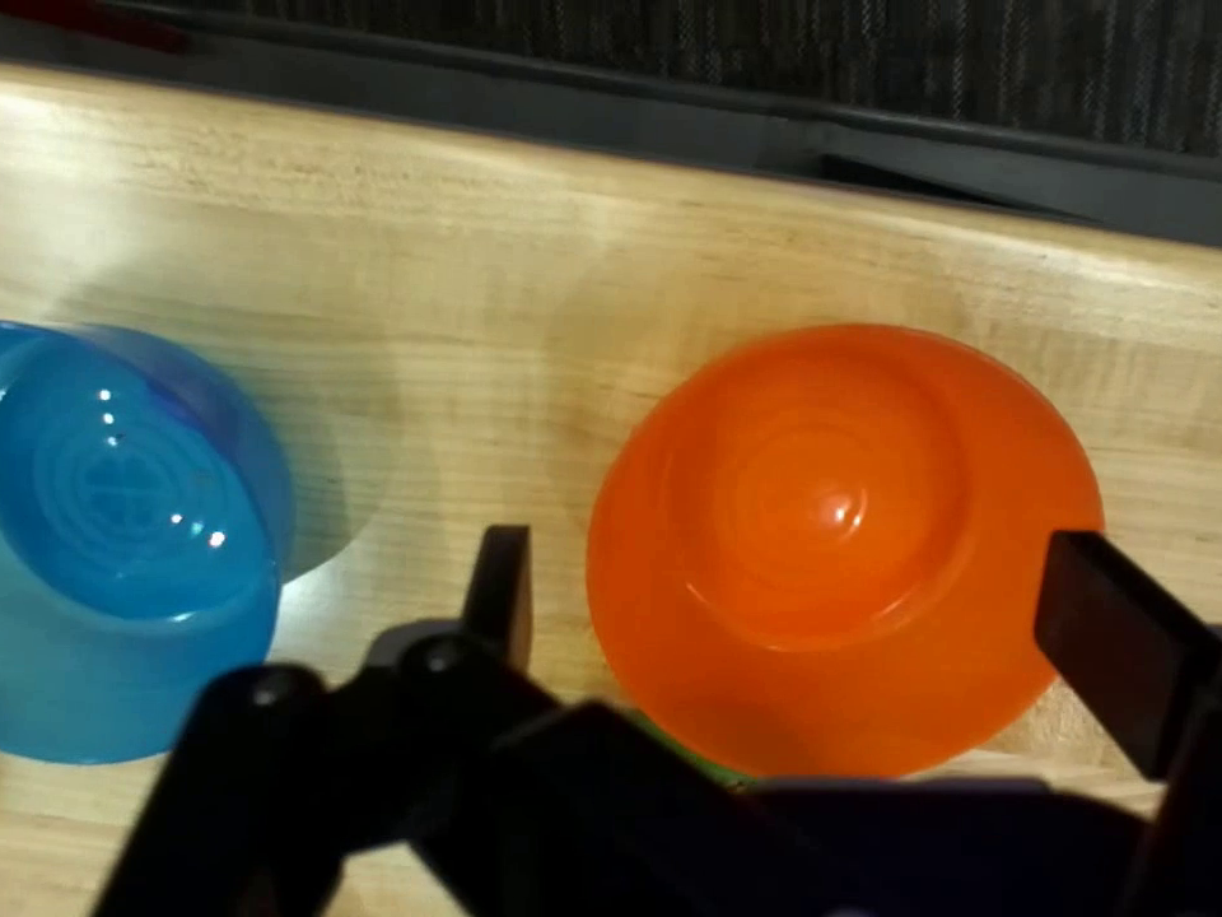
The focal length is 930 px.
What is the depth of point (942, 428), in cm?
25.0
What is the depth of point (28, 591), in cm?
27.6
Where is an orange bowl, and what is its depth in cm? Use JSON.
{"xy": [819, 510], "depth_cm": 26.3}
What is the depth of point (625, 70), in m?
1.081
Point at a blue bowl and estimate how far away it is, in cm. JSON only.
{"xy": [119, 484], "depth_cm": 26.5}
